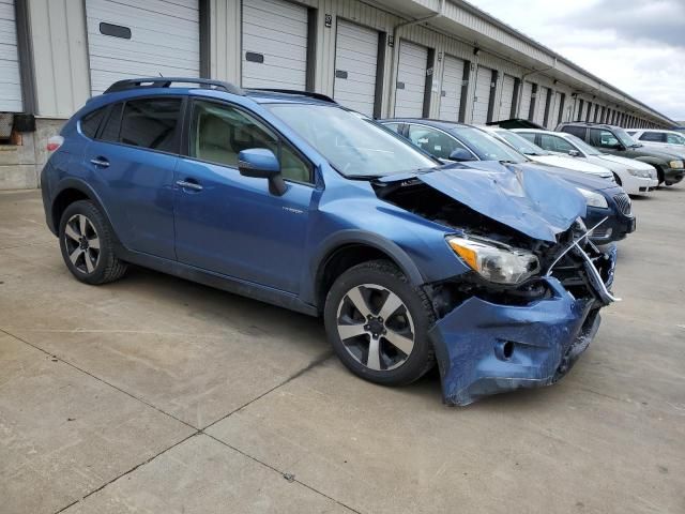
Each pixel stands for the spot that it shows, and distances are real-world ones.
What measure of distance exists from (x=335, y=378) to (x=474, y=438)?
916mm

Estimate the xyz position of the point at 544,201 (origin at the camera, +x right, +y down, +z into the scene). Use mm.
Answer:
(1243, -340, 3420)

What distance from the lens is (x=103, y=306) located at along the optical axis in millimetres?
4277

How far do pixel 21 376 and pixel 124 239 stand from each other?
148 centimetres

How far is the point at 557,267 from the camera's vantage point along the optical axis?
332 cm

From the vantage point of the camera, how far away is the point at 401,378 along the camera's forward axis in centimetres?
314

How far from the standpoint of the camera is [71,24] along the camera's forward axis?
28.7 ft

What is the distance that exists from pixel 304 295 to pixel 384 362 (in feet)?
2.21

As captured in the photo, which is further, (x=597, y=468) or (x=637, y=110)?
(x=637, y=110)

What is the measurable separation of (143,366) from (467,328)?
193cm

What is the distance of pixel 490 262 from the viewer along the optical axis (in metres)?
2.84

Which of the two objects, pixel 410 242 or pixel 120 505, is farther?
pixel 410 242

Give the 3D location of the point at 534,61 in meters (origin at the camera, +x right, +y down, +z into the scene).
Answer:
(8.25, -8.39, 23.83)

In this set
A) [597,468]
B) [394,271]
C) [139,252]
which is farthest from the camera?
[139,252]

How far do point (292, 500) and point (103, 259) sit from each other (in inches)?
118

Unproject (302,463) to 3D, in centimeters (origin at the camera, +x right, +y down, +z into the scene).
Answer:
(-18, 94, 253)

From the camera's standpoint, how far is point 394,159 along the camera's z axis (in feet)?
13.1

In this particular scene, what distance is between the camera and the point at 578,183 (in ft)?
22.1

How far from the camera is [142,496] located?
2264 millimetres

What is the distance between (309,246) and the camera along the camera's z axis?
3373 millimetres

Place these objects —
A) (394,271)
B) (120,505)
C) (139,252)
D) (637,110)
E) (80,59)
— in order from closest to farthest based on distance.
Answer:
(120,505)
(394,271)
(139,252)
(80,59)
(637,110)

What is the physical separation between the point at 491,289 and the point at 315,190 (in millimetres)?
1216

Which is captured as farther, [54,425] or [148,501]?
[54,425]
